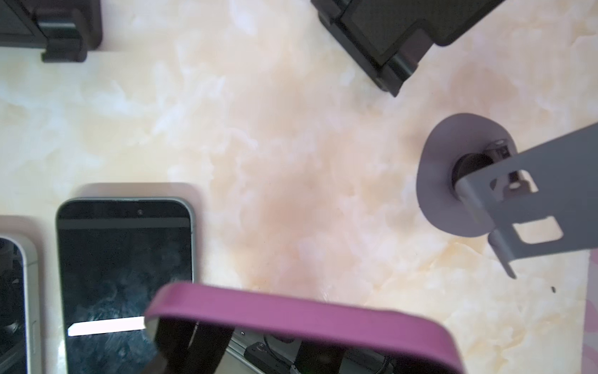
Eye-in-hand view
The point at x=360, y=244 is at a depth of 6.6 inches.
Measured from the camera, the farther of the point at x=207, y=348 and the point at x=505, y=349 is the point at x=505, y=349.
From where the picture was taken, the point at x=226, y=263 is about 5.9 inches away.
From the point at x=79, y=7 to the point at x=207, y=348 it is 6.6 inches.
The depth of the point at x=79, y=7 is 4.9 inches.
